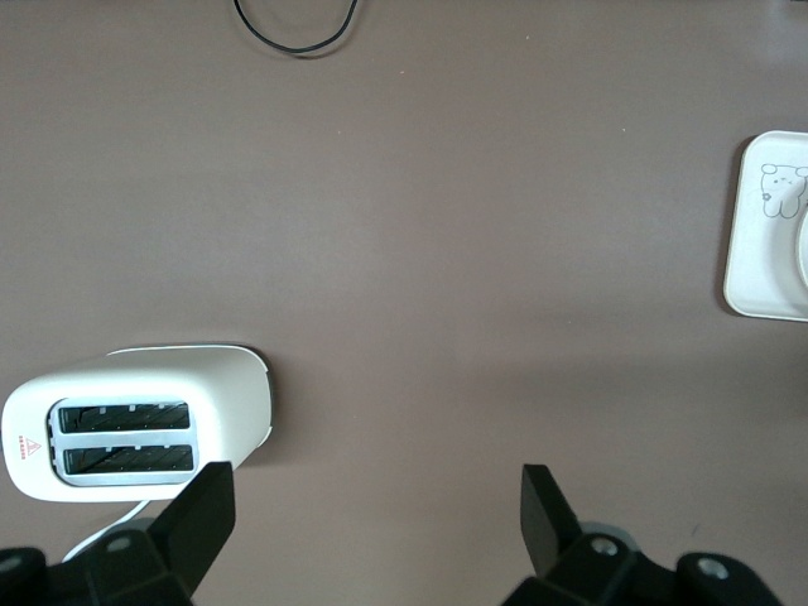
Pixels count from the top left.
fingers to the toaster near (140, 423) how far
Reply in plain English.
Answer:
The Euclidean distance from the gripper fingertips to the toaster near (140, 423) is 41.1 cm.
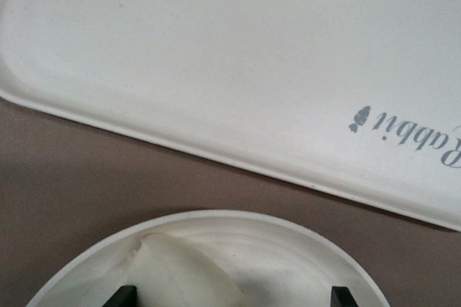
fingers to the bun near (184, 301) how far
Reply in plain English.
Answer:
The Euclidean distance from the gripper fingertips to the bun near (184, 301) is 4.1 cm.
